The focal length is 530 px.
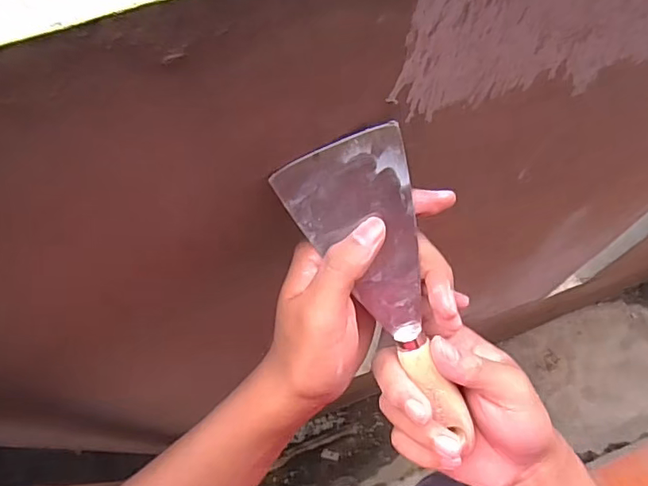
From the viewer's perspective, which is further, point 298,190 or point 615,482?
point 615,482

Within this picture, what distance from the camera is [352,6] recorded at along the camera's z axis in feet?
0.667

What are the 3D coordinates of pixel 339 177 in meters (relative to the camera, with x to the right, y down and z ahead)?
(0.008, -0.035, 0.280)

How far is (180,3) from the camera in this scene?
0.174 metres

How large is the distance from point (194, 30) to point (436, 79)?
0.130 metres

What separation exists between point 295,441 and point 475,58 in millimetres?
1386

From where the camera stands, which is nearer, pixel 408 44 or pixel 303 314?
pixel 408 44

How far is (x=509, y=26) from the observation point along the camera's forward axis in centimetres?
24.8

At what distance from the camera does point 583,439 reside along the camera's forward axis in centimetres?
141.8

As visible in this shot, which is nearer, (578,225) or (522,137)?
(522,137)

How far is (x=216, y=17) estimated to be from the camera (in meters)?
0.184

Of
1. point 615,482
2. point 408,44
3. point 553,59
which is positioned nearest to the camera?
point 408,44

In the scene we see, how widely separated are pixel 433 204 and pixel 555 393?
4.452 ft

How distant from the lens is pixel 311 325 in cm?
27.7

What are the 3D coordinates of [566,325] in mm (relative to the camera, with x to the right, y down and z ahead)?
(719, 244, 1562)

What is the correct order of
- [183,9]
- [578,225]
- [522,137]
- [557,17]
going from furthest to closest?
[578,225]
[522,137]
[557,17]
[183,9]

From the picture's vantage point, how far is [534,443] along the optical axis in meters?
0.318

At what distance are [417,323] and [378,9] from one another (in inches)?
6.85

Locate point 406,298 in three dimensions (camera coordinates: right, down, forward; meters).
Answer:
(0.048, 0.032, 0.303)

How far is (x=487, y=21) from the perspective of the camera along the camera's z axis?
0.786 feet

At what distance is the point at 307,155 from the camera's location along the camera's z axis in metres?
0.276

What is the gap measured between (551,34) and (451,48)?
61mm

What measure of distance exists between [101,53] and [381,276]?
18.1 centimetres
